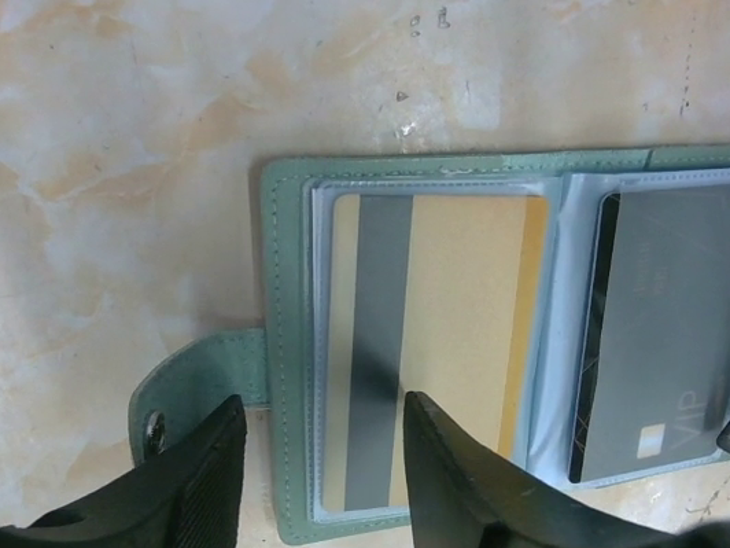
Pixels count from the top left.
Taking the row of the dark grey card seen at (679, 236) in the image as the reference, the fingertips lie below it.
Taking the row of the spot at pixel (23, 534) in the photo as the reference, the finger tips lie above it.
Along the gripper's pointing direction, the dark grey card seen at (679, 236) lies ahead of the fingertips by 1.6 inches.
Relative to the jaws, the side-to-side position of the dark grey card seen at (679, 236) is 3.7 inches right.
